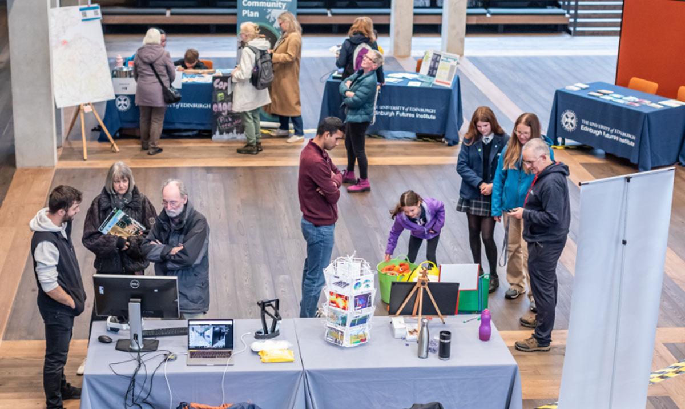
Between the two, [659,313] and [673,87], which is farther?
[673,87]

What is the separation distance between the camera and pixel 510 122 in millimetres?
12242

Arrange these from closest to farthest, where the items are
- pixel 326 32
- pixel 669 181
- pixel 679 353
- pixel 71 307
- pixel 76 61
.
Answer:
pixel 669 181, pixel 71 307, pixel 679 353, pixel 76 61, pixel 326 32

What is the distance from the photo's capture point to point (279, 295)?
7.42 m

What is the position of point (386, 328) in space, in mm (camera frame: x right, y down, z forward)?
(268, 763, 5637)

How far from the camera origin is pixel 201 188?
9.74 metres

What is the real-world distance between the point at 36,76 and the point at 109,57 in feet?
20.6

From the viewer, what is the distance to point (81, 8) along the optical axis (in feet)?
33.1

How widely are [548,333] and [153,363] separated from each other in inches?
116

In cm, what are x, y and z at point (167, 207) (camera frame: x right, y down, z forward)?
(-108, 2, 567)

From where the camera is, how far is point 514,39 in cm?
1917

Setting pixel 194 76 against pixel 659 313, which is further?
pixel 194 76

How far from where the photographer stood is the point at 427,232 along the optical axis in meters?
7.01

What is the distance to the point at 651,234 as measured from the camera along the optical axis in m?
4.73

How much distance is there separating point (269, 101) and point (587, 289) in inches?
265

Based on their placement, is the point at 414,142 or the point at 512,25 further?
the point at 512,25

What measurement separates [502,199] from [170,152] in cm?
508

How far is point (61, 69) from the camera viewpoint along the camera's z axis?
10.1 meters

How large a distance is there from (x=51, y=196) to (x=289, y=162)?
5.38 metres

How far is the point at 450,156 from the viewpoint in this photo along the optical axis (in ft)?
36.0

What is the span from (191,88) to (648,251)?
7.46m

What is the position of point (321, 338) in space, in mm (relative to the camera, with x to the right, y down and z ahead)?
(-125, 801, 5488)

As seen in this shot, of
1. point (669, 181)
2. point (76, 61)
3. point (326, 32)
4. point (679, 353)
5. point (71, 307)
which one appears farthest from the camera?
point (326, 32)
